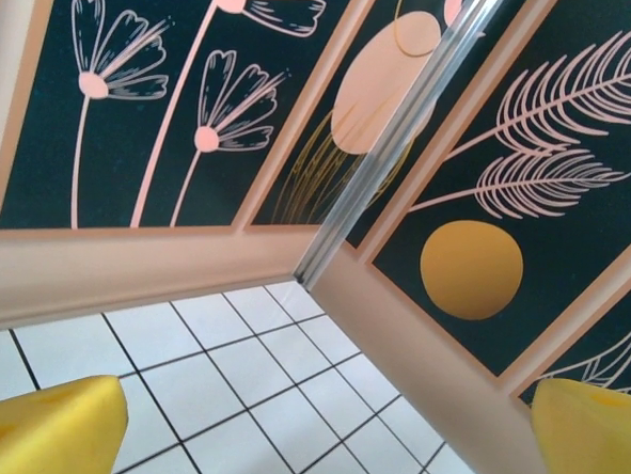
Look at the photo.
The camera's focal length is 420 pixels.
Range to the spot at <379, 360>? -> approx. 83 centimetres
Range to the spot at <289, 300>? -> approx. 79 centimetres
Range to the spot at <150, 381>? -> approx. 49 centimetres
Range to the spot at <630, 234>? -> approx. 60 centimetres
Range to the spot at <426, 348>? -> approx. 78 centimetres
